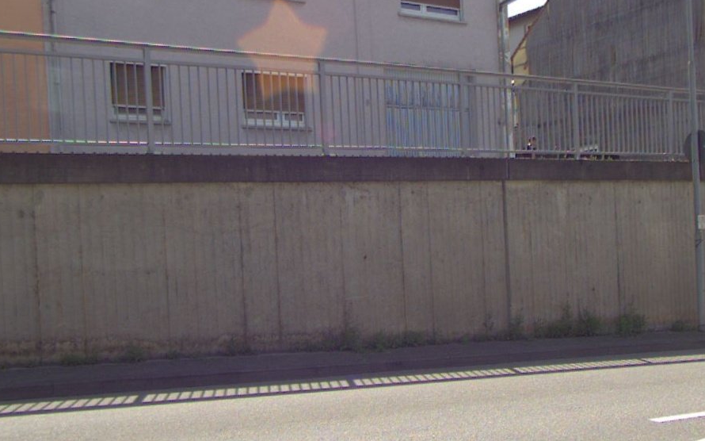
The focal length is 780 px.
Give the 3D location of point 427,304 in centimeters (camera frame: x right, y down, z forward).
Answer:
(110, 120, 1149)

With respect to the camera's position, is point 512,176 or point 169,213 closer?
point 169,213

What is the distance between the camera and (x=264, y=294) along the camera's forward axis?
10163 mm

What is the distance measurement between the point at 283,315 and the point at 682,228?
329 inches

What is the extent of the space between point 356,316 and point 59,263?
160 inches

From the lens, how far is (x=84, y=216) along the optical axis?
903 cm

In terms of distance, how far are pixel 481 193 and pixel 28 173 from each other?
21.6 ft

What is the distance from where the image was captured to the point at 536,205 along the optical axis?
12740 millimetres

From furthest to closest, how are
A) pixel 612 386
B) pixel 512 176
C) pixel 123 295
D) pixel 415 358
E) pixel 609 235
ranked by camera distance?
pixel 609 235 > pixel 512 176 > pixel 415 358 > pixel 123 295 > pixel 612 386

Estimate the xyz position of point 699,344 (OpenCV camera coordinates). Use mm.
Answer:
(5440, 1877, 12312)

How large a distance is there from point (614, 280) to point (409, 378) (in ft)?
20.6

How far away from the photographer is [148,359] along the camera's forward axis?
29.3 ft

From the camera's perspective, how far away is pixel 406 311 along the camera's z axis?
37.1 ft

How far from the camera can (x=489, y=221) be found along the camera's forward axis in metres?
12.2

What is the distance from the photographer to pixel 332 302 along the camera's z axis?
10.7m

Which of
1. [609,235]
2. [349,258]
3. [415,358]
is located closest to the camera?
[415,358]

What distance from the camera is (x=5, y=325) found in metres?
8.56

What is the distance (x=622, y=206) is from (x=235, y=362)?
8001mm

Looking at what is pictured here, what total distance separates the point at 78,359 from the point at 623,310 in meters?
9.25

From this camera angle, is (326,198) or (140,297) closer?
(140,297)

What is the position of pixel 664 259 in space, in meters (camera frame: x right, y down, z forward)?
(5.70, 0.69, 14.37)

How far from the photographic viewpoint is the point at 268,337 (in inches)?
399

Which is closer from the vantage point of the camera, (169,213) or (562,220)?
(169,213)
